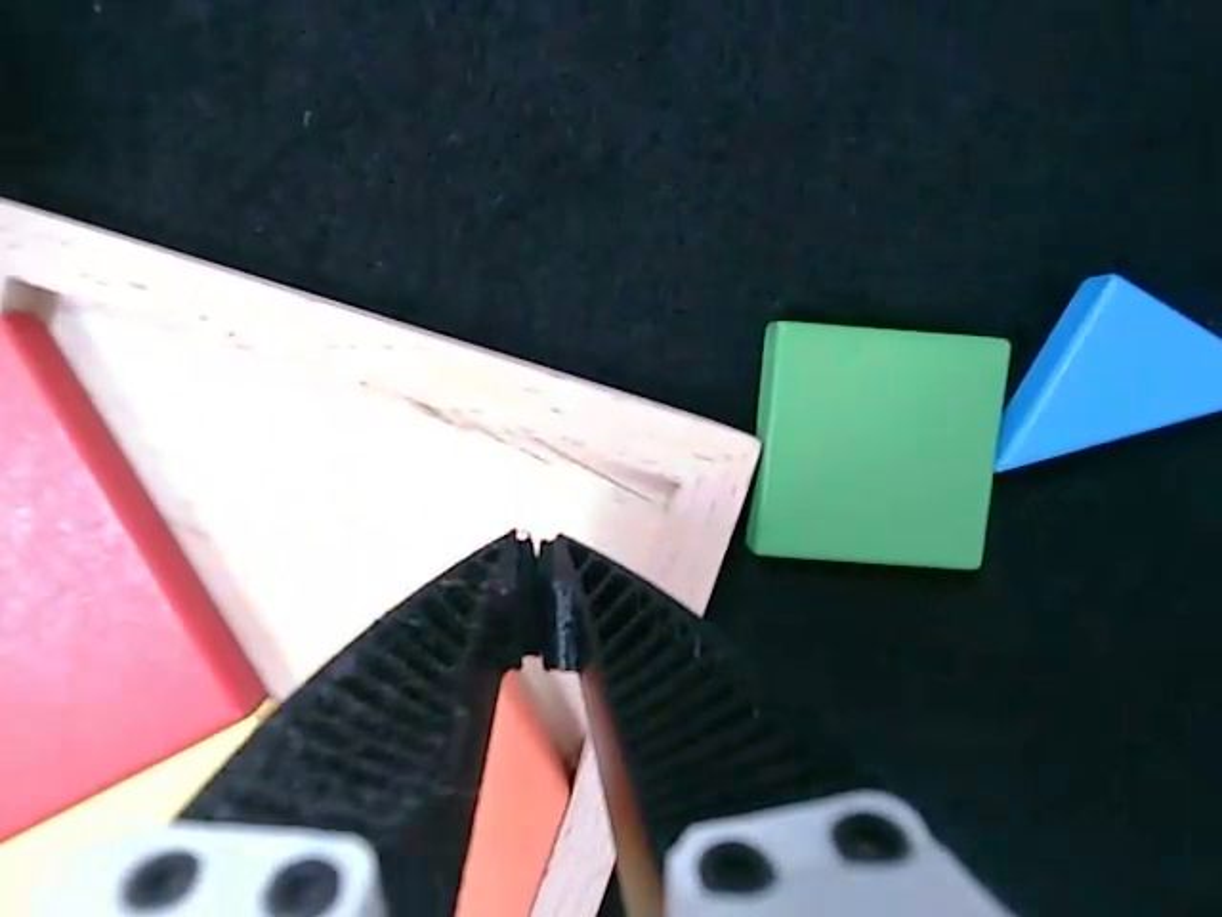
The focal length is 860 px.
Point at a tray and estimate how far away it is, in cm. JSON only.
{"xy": [384, 362], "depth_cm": 12.8}
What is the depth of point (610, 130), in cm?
13.3
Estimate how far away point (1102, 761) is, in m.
0.15
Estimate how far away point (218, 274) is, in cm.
12.6
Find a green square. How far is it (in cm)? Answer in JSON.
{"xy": [877, 446], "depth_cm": 13.1}
